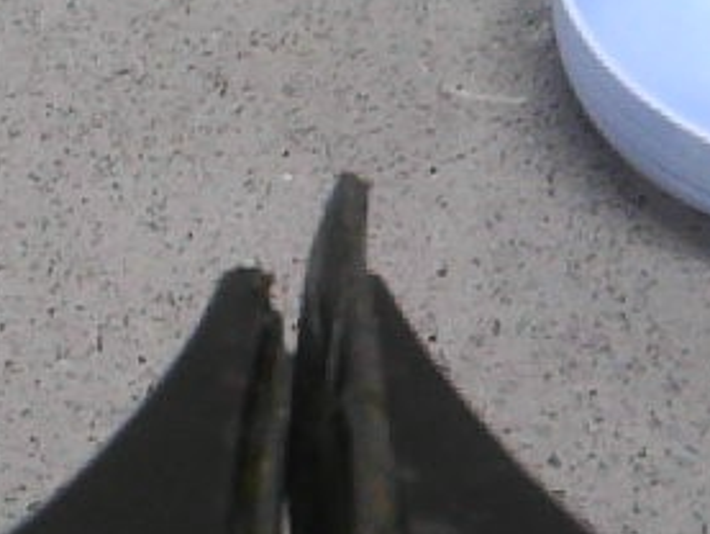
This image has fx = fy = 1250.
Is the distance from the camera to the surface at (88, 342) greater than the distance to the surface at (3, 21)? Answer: No.
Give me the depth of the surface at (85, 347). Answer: 309mm.
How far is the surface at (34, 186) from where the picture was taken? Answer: 333mm.
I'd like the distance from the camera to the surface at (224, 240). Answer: 329mm.
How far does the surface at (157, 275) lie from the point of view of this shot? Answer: 321mm.
